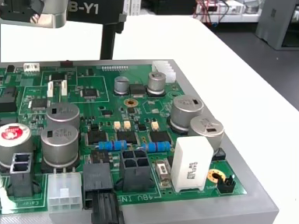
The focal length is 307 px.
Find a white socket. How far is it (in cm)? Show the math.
Position in the image: (64, 190)
Edge pixels: (63, 173), (64, 210)
Size in pixels = sqrt((64 - 63)^2 + (210 - 173)^2) = 37 px
True size ≈ 1.6 cm
Depth = focal length * true size / size in pixels = 307 * 1.6 / 37 = 13.3 cm
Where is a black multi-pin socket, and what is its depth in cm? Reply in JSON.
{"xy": [135, 167], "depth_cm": 13.4}
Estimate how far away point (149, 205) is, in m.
0.131
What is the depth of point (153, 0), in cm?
248.9
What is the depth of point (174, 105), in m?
0.173
